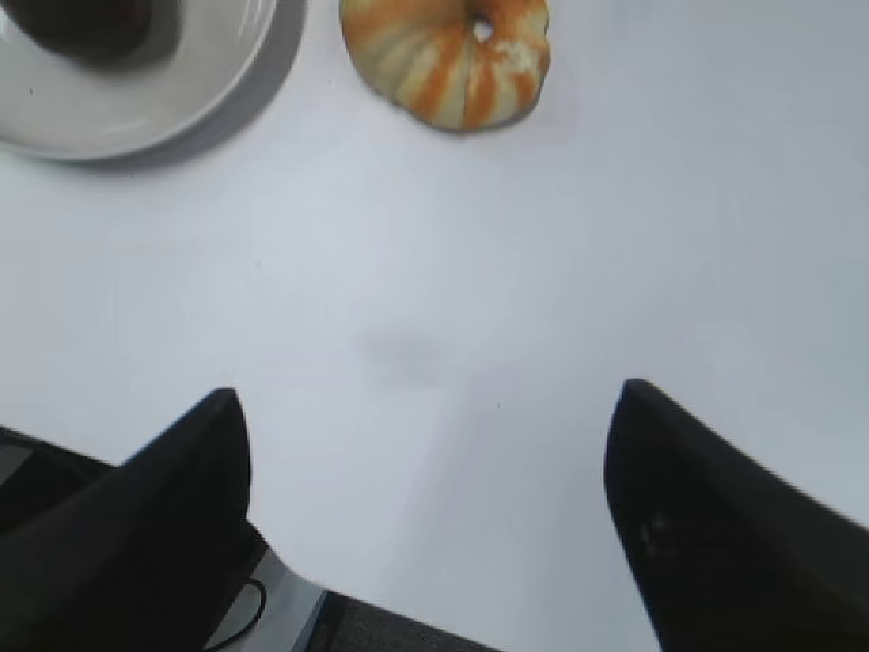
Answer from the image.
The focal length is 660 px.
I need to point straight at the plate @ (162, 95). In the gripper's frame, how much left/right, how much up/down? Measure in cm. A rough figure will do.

13 cm to the left / 3 cm up.

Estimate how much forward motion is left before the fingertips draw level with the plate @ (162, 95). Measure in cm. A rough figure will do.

25 cm.

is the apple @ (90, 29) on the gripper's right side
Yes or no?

No.

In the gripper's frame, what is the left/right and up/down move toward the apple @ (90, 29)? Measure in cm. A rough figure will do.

15 cm to the left / 6 cm up.

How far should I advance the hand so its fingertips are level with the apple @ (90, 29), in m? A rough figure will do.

0.23 m.

